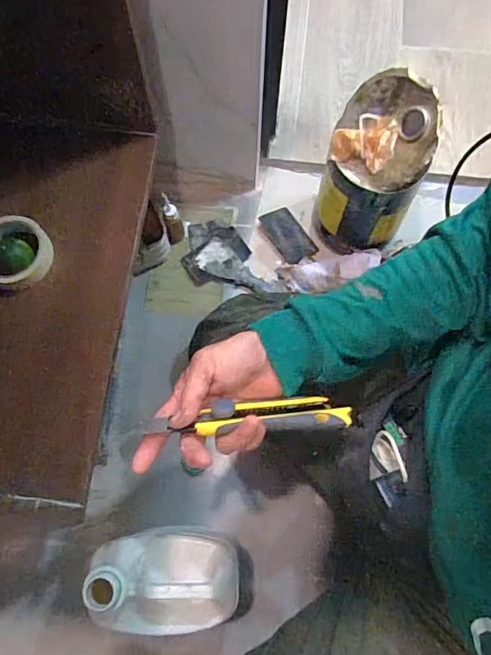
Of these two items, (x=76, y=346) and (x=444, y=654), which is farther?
(x=76, y=346)

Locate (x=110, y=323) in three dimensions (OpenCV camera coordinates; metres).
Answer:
(-0.244, -0.004, 0.831)

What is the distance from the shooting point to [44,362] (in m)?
0.770

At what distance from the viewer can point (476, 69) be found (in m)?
1.119

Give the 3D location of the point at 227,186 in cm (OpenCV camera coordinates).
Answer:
(-4.0, -27.5, 94.7)

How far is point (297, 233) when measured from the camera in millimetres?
940

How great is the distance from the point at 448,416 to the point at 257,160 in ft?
2.210

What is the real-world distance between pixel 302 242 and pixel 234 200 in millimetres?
163

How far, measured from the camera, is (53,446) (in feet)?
2.432

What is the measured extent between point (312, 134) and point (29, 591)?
3.272 ft

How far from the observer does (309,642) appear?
497 millimetres

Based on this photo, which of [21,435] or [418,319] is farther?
[21,435]

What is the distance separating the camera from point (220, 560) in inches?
21.80

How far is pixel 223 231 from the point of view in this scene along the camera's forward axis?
0.931 m

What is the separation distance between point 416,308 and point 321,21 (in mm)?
977

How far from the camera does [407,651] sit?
0.454 meters

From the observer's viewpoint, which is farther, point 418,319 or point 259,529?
point 259,529

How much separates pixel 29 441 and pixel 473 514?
0.631 m

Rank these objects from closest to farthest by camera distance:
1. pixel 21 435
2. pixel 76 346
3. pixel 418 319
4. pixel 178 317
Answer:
pixel 418 319
pixel 21 435
pixel 76 346
pixel 178 317

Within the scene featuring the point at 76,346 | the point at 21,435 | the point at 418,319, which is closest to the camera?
the point at 418,319

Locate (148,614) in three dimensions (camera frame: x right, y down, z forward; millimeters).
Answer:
(-116, 340, 533)

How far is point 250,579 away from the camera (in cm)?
71.5

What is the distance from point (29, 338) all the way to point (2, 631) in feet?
1.504
